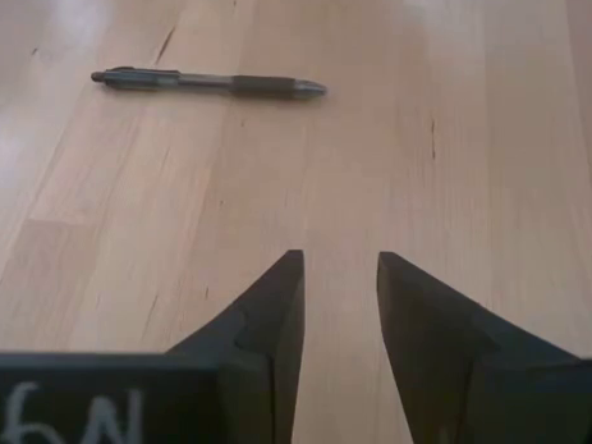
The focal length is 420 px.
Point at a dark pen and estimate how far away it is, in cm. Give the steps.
Location: (123, 77)
Edge pixels: (91, 76), (325, 89)
Size in the image = √((325 − 91)² + (89 − 76)²) = 234 px
Actual size ≈ 14.1 cm
Depth = focal length × actual size ÷ size in the image = 420 × 14.1 ÷ 234 = 25.3 cm
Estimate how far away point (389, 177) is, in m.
0.21
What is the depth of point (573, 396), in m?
0.04
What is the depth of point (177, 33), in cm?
26.2
